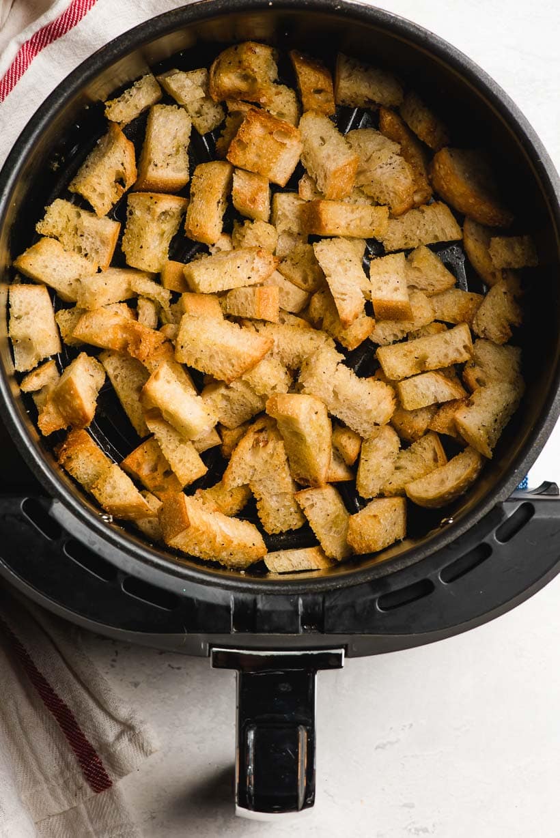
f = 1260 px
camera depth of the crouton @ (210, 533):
492 mm
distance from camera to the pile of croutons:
508 mm
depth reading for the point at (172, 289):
513 mm
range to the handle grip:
457 mm
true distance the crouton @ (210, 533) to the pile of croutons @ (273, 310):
93 mm
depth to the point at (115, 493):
494 mm
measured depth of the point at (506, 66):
534 mm
